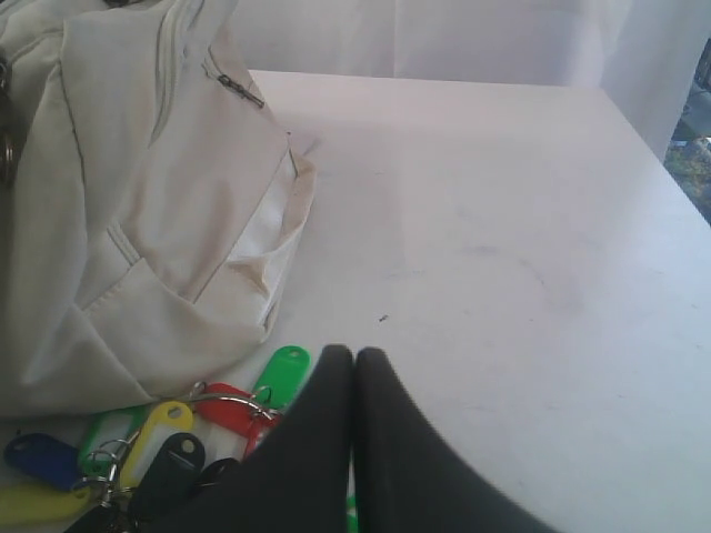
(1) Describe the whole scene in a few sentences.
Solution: A cream-coloured fabric bag with zippers sits on the left side of a white table, with a bunch of colourful key tags on metal rings in front of it. Dark gripper fingers reach in from the bottom of the view. The rest of the tabletop is mostly bare, with a pale backdrop behind it.
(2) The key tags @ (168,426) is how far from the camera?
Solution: 27.7 cm
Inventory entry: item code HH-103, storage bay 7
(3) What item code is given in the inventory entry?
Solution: The item code is HH-103.
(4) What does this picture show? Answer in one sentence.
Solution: It shows a cream fabric bag and a bunch of coloured key tags on a white table, with a dark gripper in the foreground.
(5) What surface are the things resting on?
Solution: They are resting on a white tabletop.
